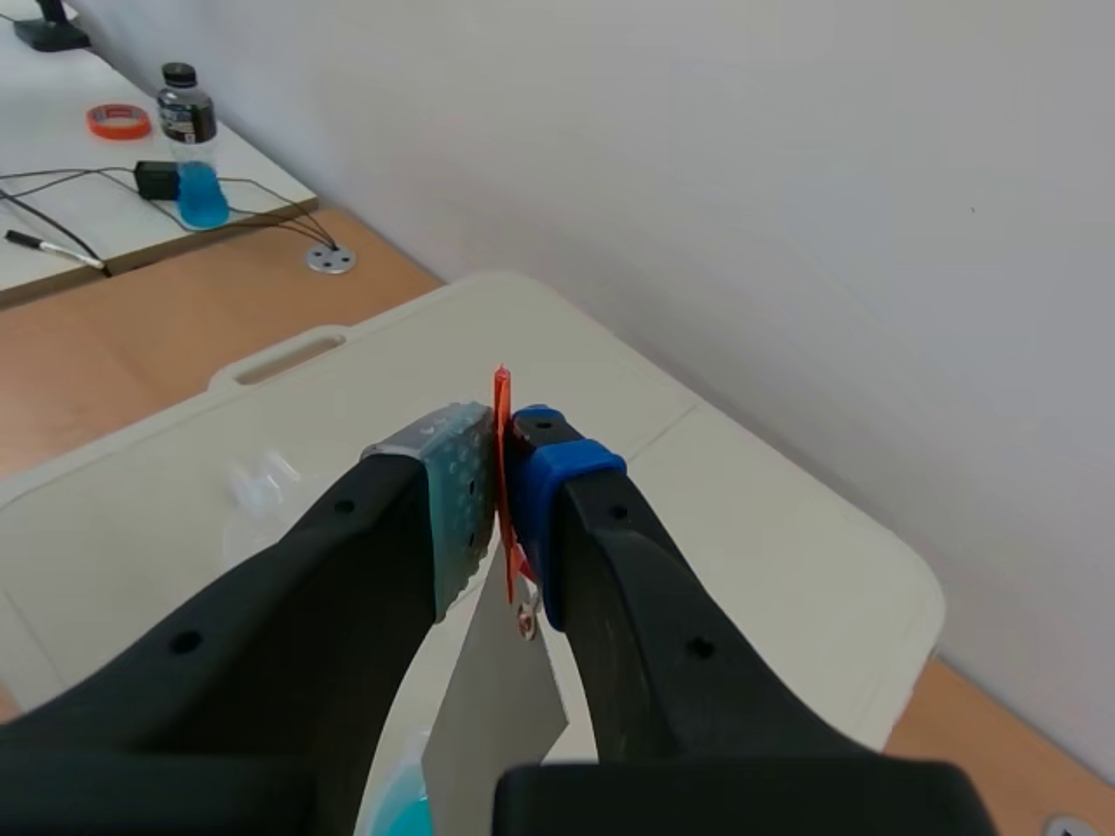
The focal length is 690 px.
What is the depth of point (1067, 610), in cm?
65.4
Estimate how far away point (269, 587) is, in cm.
7.1
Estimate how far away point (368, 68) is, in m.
0.926
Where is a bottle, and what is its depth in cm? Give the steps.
Pixel: (187, 117)
Endpoints: (176, 63), (209, 227)
Size in pixels = √((209 − 176)² + (227 − 63)²) = 167 px
Physical size ≈ 22.6 cm
Distance from the camera = focal length × physical size / size in pixels = 690 × 22.6 / 167 = 93.4 cm
